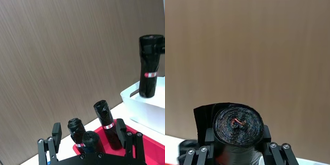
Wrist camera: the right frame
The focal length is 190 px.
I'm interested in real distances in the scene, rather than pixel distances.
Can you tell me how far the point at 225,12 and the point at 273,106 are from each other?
10.00 inches

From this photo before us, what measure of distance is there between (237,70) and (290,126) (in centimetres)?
19.6

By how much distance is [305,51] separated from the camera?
0.403 m

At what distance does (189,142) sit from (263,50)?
25.0cm

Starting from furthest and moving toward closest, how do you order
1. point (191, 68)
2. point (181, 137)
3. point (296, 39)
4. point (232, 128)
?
point (181, 137)
point (191, 68)
point (296, 39)
point (232, 128)

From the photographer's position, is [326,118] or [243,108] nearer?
[243,108]

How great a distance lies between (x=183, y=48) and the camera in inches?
18.61

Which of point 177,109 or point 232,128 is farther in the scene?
point 177,109

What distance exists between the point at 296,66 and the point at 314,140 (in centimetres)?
19.8

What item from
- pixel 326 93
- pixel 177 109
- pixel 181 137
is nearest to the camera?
pixel 326 93

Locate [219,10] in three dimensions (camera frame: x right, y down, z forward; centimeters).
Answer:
(-6.5, -16.5, 41.3)

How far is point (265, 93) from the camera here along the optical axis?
0.463 m

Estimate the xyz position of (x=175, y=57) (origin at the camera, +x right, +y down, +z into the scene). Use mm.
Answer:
(-198, -67, 489)

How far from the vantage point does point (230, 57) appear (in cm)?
44.9

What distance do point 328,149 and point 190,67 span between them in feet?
1.353

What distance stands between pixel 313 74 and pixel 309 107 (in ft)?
0.270

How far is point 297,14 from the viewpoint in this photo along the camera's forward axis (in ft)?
1.241

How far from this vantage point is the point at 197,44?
1.507ft

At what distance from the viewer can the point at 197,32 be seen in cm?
44.7

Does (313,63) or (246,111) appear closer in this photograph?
(246,111)

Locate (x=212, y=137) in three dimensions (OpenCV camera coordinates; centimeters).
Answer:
(-2.7, 4.3, 14.3)

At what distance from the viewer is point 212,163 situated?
13.6 centimetres

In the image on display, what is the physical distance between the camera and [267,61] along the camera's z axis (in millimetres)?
431
